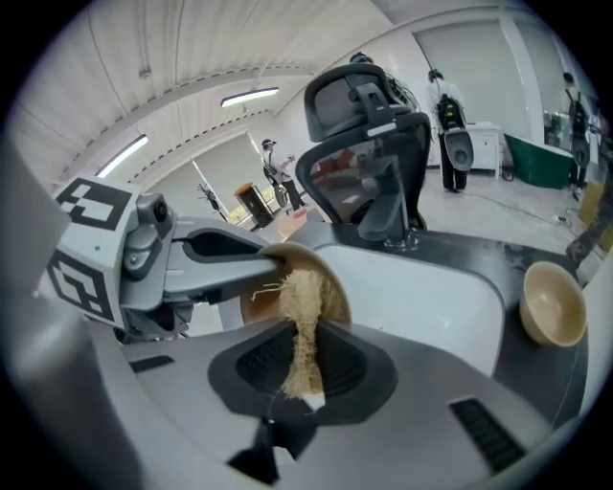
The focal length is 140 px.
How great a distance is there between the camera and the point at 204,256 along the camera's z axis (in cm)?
9.9

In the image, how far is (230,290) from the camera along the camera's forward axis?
0.346 feet

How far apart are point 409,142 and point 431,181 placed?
226.8 centimetres

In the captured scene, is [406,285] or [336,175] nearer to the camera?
[406,285]

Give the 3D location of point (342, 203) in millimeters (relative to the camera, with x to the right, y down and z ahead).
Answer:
(121, -146, 493)

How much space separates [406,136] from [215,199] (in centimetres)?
343.2

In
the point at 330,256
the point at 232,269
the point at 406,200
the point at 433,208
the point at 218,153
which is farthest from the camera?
the point at 218,153

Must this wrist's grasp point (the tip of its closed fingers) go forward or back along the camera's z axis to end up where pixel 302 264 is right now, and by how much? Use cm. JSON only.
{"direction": "forward", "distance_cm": 2.5}

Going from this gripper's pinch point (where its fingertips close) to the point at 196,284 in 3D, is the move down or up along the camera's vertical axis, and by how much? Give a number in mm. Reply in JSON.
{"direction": "up", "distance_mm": 25}

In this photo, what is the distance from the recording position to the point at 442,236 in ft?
0.79

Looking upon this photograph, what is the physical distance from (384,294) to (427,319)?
8.5 centimetres

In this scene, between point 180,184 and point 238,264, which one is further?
point 180,184

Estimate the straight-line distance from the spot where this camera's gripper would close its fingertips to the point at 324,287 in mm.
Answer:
28

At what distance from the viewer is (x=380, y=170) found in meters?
0.18

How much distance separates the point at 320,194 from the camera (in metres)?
0.45

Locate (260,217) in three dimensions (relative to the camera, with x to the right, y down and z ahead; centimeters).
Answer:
(-122.6, -68.8, 354.3)

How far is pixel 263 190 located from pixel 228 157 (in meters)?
1.28

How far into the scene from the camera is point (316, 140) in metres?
0.35

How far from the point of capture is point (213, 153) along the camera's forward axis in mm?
2815

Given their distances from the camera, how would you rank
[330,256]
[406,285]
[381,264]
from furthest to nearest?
[330,256] > [381,264] > [406,285]

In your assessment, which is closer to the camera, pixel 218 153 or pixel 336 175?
pixel 336 175

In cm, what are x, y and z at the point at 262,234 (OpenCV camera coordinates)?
(-104.4, -22.4, 324.1)

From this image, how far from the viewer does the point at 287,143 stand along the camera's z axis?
12.164 feet

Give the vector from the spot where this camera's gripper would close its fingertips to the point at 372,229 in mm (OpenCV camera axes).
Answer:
(91, -73, 74)

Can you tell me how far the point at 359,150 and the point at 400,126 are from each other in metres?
0.14

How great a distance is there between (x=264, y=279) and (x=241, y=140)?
4414 mm

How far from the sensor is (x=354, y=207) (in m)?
0.52
